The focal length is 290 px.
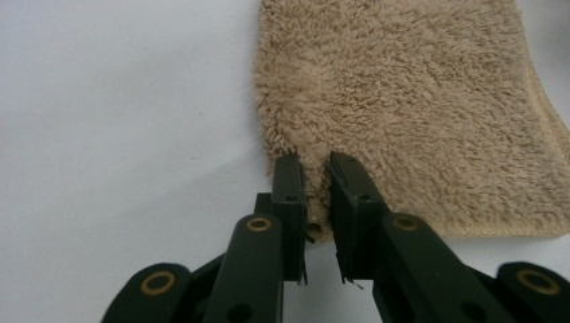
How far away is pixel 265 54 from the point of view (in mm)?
114

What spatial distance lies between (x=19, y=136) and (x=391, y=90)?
0.483 ft

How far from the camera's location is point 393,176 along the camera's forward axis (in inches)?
3.99

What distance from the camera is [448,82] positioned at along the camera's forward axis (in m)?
0.127

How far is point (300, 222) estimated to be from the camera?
0.074 meters

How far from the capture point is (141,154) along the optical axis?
0.115 meters

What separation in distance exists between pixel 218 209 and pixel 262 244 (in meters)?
0.052

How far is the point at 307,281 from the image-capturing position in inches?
4.15

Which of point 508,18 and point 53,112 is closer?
point 53,112

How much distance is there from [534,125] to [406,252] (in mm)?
108

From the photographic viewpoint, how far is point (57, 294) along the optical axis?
0.096 metres

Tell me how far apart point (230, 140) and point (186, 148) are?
0.018 m

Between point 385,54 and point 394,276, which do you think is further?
point 385,54

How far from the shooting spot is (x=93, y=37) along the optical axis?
131mm

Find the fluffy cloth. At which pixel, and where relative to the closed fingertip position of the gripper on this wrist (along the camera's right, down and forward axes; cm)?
[403, 101], offset (3.8, -3.1, 0.2)

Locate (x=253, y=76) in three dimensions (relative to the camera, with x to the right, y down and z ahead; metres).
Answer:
(-0.014, -0.037, 0.126)

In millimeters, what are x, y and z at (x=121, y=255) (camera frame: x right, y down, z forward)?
(-58, 33, 102)
